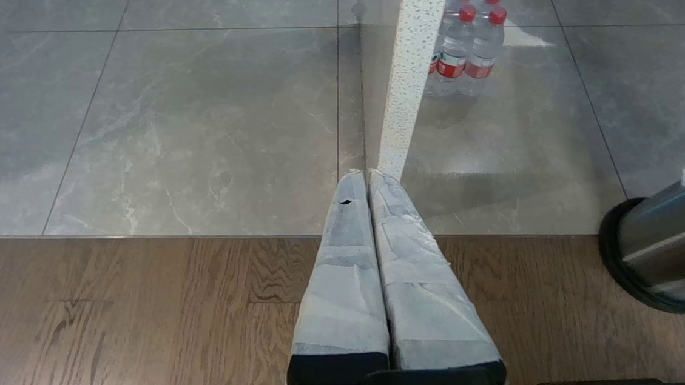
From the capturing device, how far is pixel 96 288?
736mm

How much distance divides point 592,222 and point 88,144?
111.8cm

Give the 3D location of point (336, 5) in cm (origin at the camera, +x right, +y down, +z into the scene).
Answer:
(-1.9, -53.2, 114.2)

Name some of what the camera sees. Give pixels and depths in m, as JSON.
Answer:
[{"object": "bin", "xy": [661, 245], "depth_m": 0.667}]

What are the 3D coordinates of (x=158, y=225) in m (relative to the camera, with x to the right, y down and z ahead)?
(-0.382, 0.069, 0.802)

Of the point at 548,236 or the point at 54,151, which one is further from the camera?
the point at 54,151

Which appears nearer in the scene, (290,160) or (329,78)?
(290,160)

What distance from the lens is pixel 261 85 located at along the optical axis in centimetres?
99.5

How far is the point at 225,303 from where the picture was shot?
72.9 cm

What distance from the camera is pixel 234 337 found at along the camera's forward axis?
69.9 cm

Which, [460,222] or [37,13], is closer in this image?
[460,222]

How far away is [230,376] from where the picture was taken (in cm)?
66.9

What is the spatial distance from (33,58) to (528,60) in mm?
1302

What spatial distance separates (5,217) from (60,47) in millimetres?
515

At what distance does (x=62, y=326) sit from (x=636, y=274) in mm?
1063

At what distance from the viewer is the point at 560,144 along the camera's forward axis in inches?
35.96

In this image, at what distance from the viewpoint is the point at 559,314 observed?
2.404ft

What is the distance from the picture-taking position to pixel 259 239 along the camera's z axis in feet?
2.60
